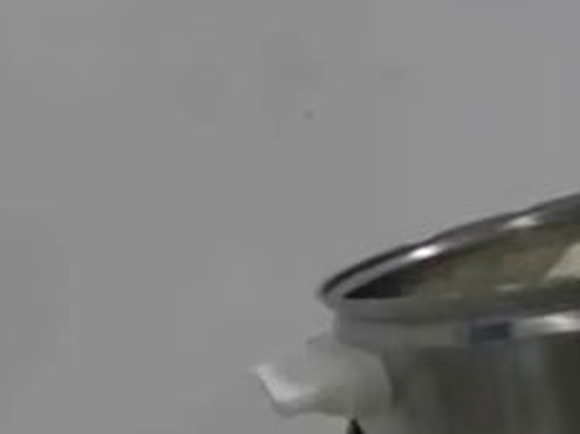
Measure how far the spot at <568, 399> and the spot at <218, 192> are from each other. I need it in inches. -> ~17.5 in
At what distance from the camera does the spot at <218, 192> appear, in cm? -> ~67.0 cm
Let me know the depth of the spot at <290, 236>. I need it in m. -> ~0.681 m
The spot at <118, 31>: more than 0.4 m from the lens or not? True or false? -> true
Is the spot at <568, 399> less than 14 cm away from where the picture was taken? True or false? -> false
